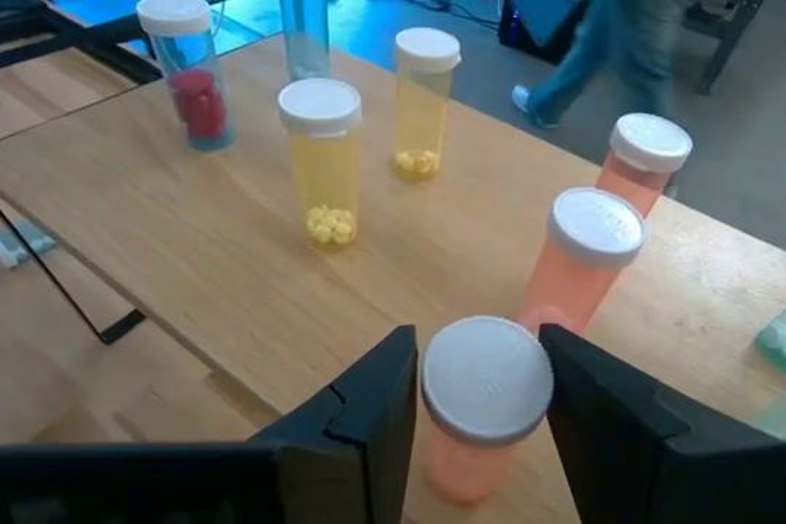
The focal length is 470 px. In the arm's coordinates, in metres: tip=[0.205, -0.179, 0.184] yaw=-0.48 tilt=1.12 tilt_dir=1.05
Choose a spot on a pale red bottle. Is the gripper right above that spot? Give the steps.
Pale red bottle: at (478, 422)
Where the gripper would land: (486, 343)
Gap right in the picture ~ -0.005 m
Gap up in the picture ~ -0.023 m
Picture right, in the arm's axes = (cos(yaw), sin(yaw)) = (cos(-0.48), sin(-0.48)) = (0.887, -0.462)
Picture up, in the arm's axes = (-sin(yaw), cos(yaw)) = (0.462, 0.887)
Move = gap right * picture right + gap up * picture up = -0.005 * (0.887, -0.462) + (-0.023) * (0.462, 0.887) = (-0.015, -0.018) m
Target = tip + move = (0.205, -0.179) + (-0.015, -0.018) = (0.190, -0.197) m
Length of the move = sqrt((-0.015)**2 + (-0.018)**2) = 0.023 m
Lined up (within 0.02 m)? 0.023 >= 0.02, so no
